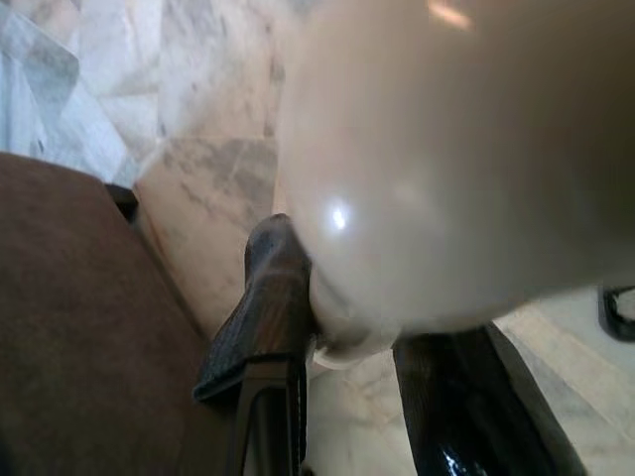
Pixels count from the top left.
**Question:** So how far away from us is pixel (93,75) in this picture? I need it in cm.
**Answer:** Roughly 102.5 centimetres.

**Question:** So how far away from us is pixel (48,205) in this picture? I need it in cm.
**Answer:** Roughly 82.1 centimetres.

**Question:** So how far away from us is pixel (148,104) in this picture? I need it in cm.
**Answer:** Roughly 93.4 centimetres.

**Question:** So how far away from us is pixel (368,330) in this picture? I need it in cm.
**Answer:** Roughly 7.5 centimetres.

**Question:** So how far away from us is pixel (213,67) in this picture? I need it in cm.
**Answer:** Roughly 83.0 centimetres.

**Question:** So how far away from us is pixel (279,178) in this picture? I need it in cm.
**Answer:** Roughly 77.6 centimetres.

